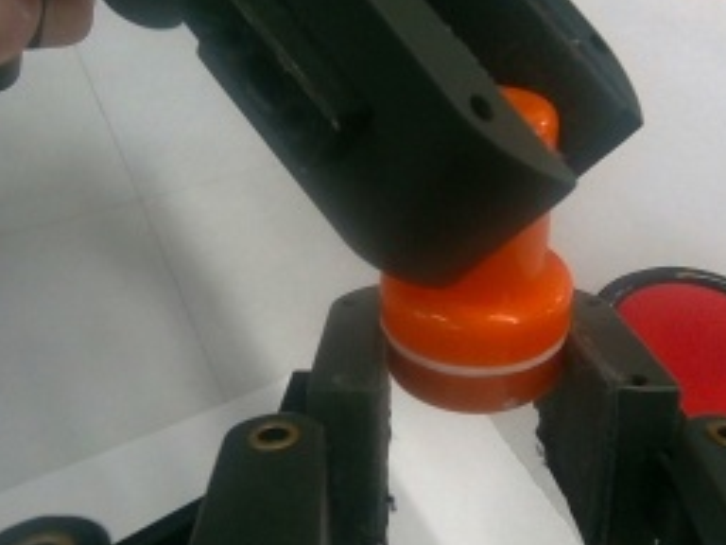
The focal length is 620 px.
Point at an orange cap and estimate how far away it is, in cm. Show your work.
Pixel: (475, 330)
Edge pixels: (392, 363), (572, 295)
Apparent span = √((572 − 392)² + (363 − 295)²) = 192 px
Actual span ≈ 2.5 cm
Distance from the camera = focal length × actual span / apparent span = 620 × 2.5 / 192 = 8.1 cm
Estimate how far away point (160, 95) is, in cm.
26.5
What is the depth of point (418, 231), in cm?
6.6
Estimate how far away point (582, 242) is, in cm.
21.9
